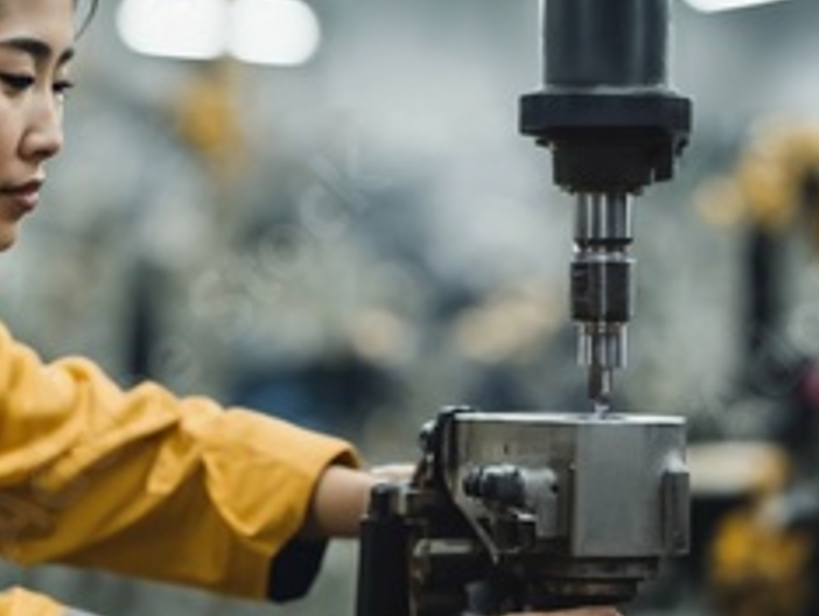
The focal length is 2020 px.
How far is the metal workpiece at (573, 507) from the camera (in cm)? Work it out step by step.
Edges: (442, 476), (689, 476)
Physical size ≈ 19.0 cm
Apparent size = 689 - 442 = 247 px
Depth = focal length * physical size / apparent size = 2020 * 19.0 / 247 = 155.4 cm
